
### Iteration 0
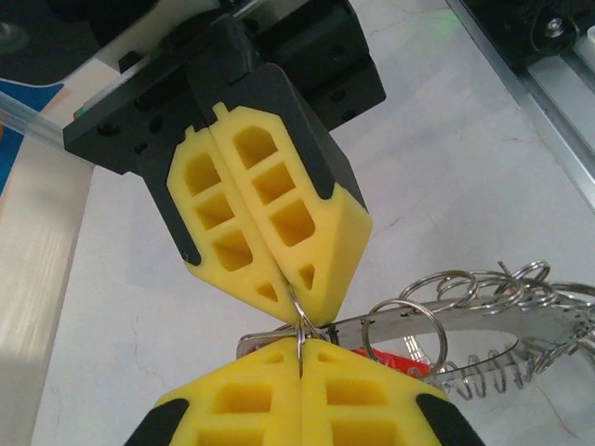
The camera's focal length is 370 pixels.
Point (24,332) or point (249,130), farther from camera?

point (24,332)

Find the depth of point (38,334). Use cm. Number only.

59

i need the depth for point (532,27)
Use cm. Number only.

27

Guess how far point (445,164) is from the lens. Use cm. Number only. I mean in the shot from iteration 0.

29


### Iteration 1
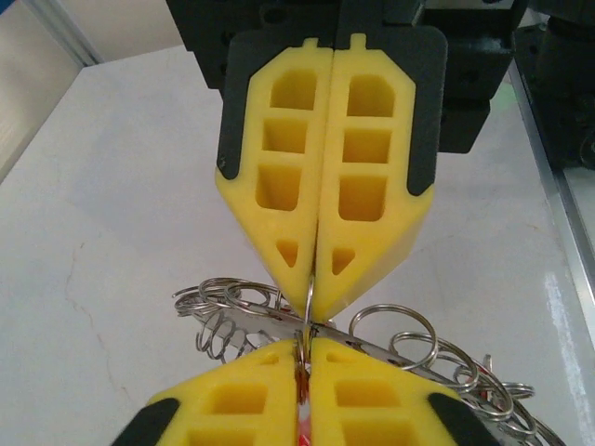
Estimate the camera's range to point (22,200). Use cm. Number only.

50

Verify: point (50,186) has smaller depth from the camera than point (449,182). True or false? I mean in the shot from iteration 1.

False

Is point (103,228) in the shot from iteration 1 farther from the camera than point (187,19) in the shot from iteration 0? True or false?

True

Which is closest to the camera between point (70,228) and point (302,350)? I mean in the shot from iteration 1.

point (302,350)

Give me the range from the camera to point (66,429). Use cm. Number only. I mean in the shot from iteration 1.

30

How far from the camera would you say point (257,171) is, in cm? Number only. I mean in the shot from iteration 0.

10

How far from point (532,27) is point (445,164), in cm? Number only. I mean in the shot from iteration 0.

12

